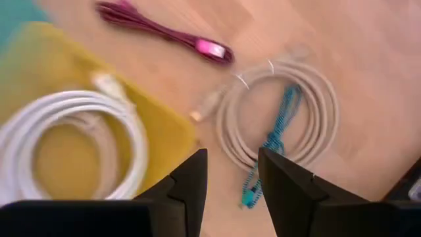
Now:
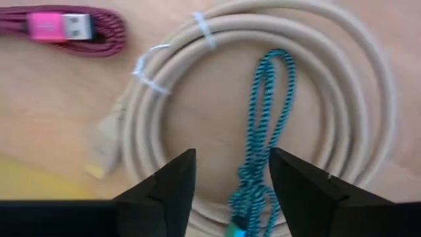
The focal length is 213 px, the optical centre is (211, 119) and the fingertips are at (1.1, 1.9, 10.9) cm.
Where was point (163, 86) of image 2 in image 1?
[249, 87]
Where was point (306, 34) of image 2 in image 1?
[310, 83]
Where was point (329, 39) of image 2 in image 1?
[318, 87]
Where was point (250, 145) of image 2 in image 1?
[276, 123]
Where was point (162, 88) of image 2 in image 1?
[248, 87]
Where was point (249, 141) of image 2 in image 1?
[276, 121]
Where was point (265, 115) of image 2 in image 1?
[285, 113]
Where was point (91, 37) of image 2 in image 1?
[222, 57]
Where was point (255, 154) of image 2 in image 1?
[278, 126]
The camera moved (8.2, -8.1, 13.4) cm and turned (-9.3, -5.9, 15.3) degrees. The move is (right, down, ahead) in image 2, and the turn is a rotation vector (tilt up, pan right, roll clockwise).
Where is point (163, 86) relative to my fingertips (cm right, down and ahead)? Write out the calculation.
Match in image 1: (249, 87)
Lens distortion: small
Corrected for the turn = (249, 87) rotated by (9.3, 5.9, -15.3) degrees = (259, 37)
Disparity in x = 259 - 163 = 96 px
Pixels from centre = 259 - 211 = 48 px
Depth = (focal length * move right - pixels from centre * move ahead) / disparity = (213 * 8.2 - 48 * 13.4) / 96 = (1746.6 - 643.2) / 96 = 1103.4 / 96 = 11.5 cm
Right of the camera = (x - centre x) * depth / focal length = (163 - 211) * 11.5 / 213 = -2.6 cm
Down from the camera = (y - centre y) * depth / focal length = (86 - 119) * 11.5 / 213 = -1.8 cm
From the fingertips = (right, down, depth) - fingertips = (-2.6, -1.8, 11.5) - (1.1, 1.9, 10.9) = (-3.7, -3.7, 0.6) cm
Between the fingers? no
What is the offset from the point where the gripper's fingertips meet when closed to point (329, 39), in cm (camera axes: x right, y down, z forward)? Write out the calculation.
Match in image 1: (318, 87)
Lens distortion: small
Corrected for the turn = (318, 87) rotated by (9.3, 5.9, -15.3) degrees = (335, 14)
Disparity in y = 14 - 39 = -25 px
Pixels from centre = 14 - 119 = -105 px
Depth = (focal length * move down - pixels from centre * move ahead) / disparity = (213 * (-8.1) - (-105) * 13.4) / (-25) = (-1725.3 - (-1407)) / (-25) = -318.3 / (-25) = 12.7 cm
Right of the camera = (x - centre x) * depth / focal length = (329 - 211) * 12.7 / 213 = 7.0 cm
Down from the camera = (y - centre y) * depth / focal length = (39 - 119) * 12.7 / 213 = -4.8 cm
From the fingertips = (right, down, depth) - fingertips = (7.0, -4.8, 12.7) - (1.1, 1.9, 10.9) = (5.9, -6.7, 1.8) cm
Between the fingers? no
